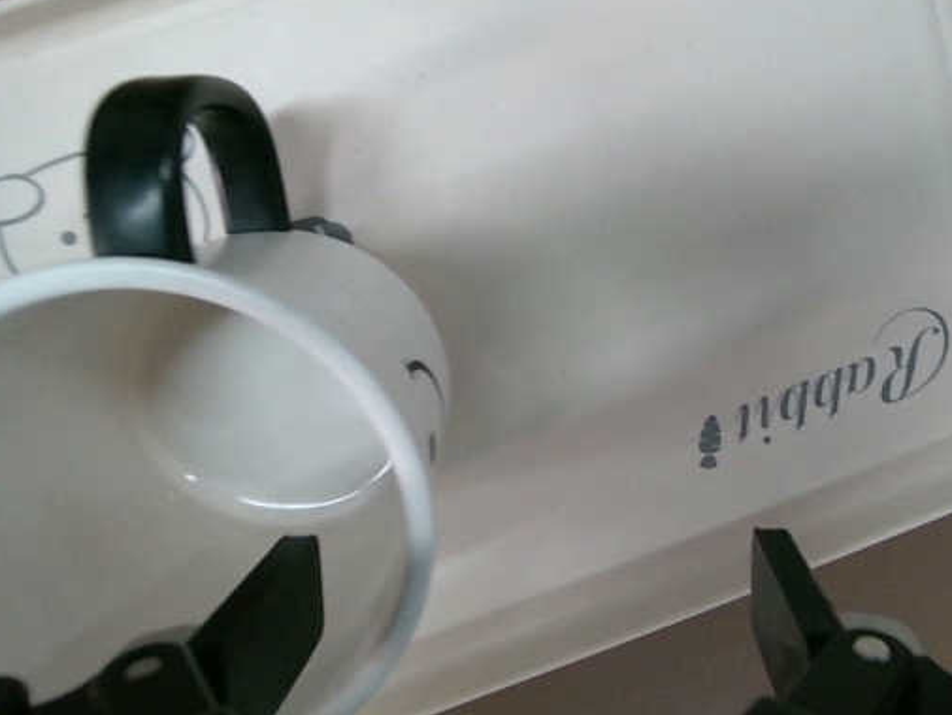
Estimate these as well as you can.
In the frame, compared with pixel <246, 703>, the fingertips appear higher.
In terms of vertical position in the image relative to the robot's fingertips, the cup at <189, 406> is further up.
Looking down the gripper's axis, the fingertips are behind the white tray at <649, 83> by 4.9 centimeters.
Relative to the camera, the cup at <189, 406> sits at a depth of 20.2 centimeters.
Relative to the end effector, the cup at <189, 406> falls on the left.
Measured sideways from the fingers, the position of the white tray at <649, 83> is 2.8 centimeters to the right.
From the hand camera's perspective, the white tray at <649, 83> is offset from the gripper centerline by 11.1 centimeters up.
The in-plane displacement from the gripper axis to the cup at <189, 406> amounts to 10.0 centimeters to the left and 2.1 centimeters up.
